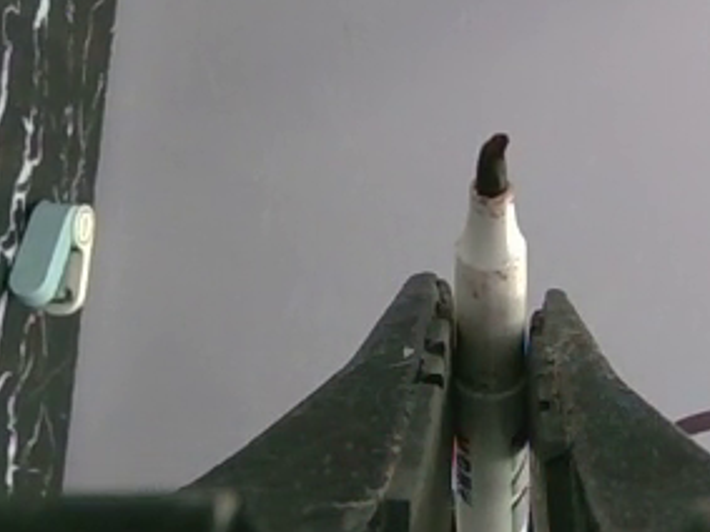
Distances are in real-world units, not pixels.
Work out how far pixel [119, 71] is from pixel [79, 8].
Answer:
About 0.091 metres apart.
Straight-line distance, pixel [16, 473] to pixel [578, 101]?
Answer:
Looks like 0.430 metres.
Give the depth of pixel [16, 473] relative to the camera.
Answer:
Estimated at 0.674 metres.
